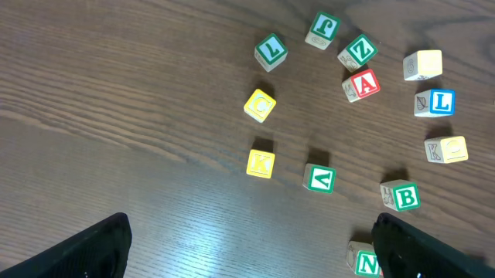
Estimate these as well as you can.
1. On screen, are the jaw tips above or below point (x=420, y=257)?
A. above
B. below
A
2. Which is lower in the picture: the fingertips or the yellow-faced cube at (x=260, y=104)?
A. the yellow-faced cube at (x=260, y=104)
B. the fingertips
B
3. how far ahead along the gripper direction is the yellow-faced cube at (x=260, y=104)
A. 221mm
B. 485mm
A
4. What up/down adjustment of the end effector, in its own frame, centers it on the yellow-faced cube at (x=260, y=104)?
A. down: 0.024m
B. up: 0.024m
A
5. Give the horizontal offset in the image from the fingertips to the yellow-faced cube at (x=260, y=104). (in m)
Right: 0.013m
